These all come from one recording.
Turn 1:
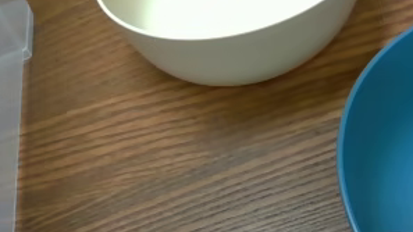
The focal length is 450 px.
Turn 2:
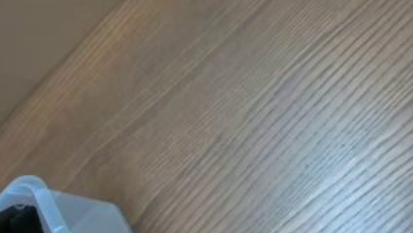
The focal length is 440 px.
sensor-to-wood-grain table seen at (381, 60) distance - 17.5 in
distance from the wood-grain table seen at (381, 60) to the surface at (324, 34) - 2.8 in
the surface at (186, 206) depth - 20.2 in
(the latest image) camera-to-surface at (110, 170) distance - 22.4 in
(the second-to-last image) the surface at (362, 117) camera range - 7.6 in
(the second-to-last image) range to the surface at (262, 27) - 8.8 in
